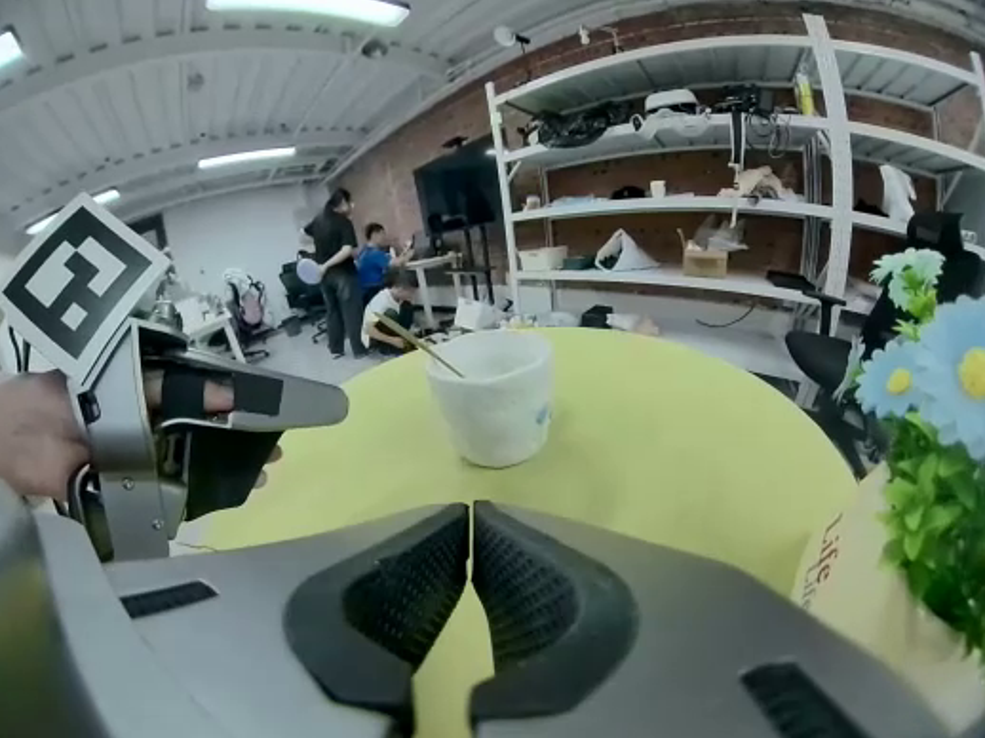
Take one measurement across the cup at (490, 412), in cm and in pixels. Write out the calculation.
True span ≈ 12.4 cm
Edges: (490, 330), (490, 466)
Apparent span = 466 - 330 = 136 px
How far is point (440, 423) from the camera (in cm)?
32.1
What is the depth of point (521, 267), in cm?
228.7
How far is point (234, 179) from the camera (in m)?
3.82
